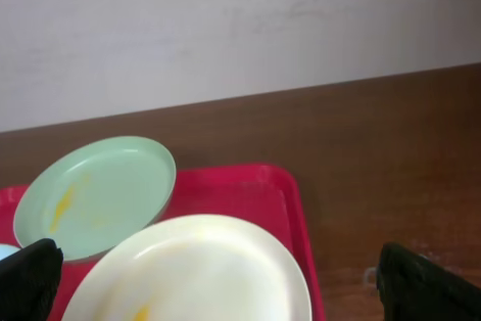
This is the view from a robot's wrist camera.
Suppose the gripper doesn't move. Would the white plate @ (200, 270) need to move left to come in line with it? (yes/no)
No
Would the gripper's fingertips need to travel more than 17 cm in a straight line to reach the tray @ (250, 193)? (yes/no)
Yes
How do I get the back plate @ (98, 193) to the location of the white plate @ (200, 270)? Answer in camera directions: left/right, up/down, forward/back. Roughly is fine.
13 cm right, then 5 cm down, then 11 cm back
